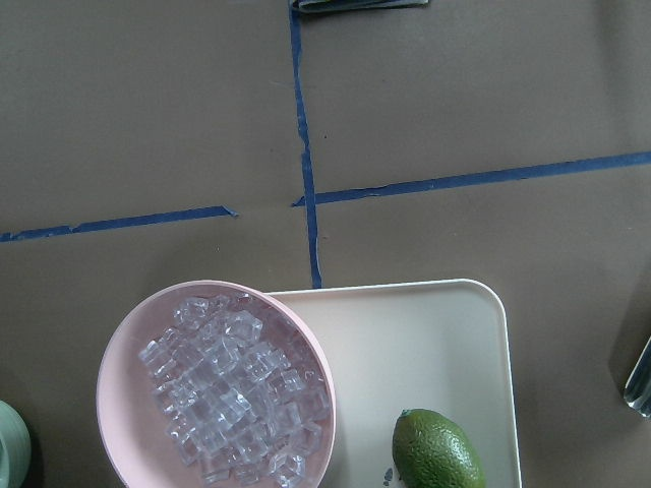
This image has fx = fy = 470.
Prompt: How much is the distance from point column 588, row 271 to point column 419, row 132? (in mm)
Response: 189

Prompt: Is point column 419, row 132 nearer to the camera than point column 87, row 125, or the other way round?
Response: point column 419, row 132

Prompt: Tell me the distance between the camera and point column 363, row 151. (in mm)
Response: 444

Prompt: Tell me which of point column 588, row 271 and point column 233, row 247 is more distant from the lens.
Response: point column 233, row 247

Prompt: Depth estimate for point column 555, row 119, please. (in mm)
Response: 405

